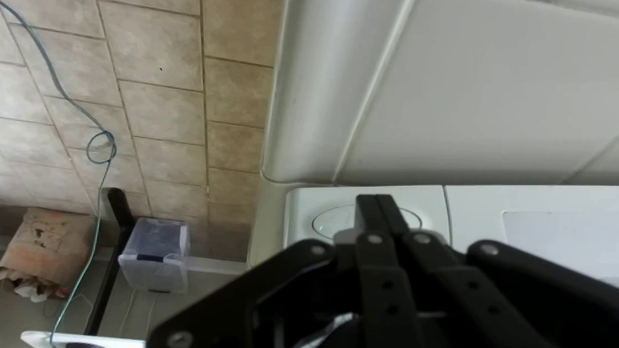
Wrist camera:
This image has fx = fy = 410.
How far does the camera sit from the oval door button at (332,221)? about 24.7 centimetres
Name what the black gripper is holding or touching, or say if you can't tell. Can't tell; it's in front of a white appliance
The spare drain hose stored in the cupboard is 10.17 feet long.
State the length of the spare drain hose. The spare drain hose is 10.17 feet long.
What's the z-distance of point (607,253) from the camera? about 23.9 centimetres
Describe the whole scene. A black gripper reaches in from the bottom of the view, in front of a white appliance with an oval button. Beige tiles fill the upper left, with a blue-green cord running down across them. At the lower left are a brownish wrapped bundle, a black bar and a clear plastic container.
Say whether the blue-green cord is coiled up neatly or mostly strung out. Mostly strung out, with a small loop
